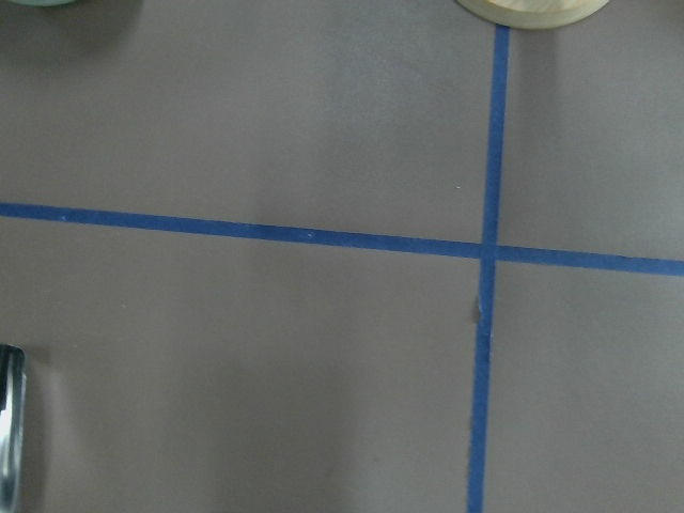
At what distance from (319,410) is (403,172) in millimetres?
167

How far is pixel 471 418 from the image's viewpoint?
1.038ft

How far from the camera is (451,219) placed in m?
0.329

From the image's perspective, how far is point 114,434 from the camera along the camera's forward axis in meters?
0.324

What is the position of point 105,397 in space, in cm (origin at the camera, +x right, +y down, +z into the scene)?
(-15.7, 9.4, 32.6)

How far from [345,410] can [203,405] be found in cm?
9.3

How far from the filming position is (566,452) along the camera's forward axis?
0.312 metres

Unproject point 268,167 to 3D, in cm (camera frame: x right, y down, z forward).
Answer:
(-5.1, -6.0, 33.7)

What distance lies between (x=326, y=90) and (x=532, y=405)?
25.0 cm

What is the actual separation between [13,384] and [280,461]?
18.0cm

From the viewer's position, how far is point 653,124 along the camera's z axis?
0.331m

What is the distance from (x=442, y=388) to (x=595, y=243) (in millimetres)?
139

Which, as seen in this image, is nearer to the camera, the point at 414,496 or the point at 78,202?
the point at 414,496

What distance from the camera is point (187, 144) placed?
341 mm

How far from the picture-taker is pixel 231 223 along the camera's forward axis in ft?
1.097

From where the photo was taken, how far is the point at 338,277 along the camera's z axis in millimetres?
328

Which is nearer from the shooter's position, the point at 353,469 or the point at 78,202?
the point at 353,469

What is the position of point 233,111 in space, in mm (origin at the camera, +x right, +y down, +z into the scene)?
(-76, -99, 342)

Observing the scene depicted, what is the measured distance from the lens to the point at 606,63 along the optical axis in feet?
1.103

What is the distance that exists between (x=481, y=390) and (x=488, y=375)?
0.011 metres
